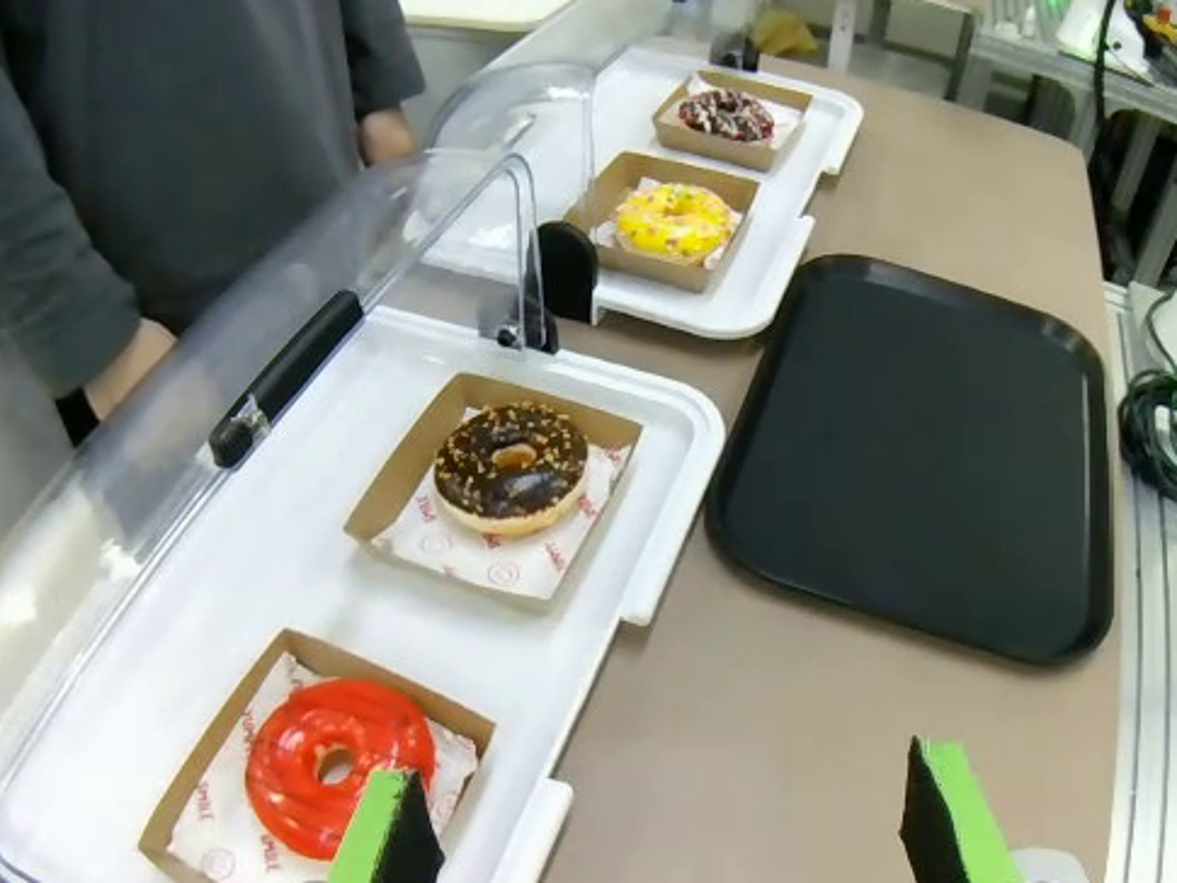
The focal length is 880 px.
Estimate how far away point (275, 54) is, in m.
0.546
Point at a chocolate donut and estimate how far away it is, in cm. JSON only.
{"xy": [719, 112], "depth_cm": 79.1}
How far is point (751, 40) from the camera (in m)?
0.870
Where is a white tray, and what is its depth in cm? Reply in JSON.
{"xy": [265, 561], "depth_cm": 49.9}
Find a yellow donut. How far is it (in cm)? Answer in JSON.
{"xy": [680, 221], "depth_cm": 67.4}
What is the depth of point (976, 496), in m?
0.556
